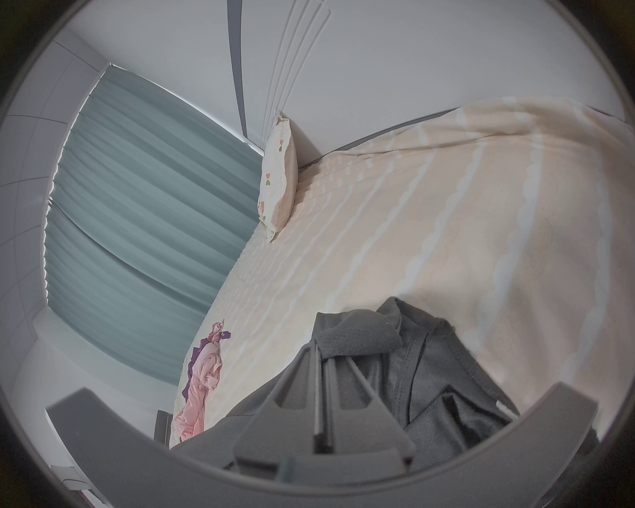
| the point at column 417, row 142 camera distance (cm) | 22.7 |
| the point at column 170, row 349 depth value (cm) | 144.4 |
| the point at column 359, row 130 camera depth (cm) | 35.8 |
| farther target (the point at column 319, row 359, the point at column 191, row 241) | point at column 191, row 241 |
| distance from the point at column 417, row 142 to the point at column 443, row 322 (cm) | 27.6 |
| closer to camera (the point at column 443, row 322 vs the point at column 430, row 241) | point at column 443, row 322 |
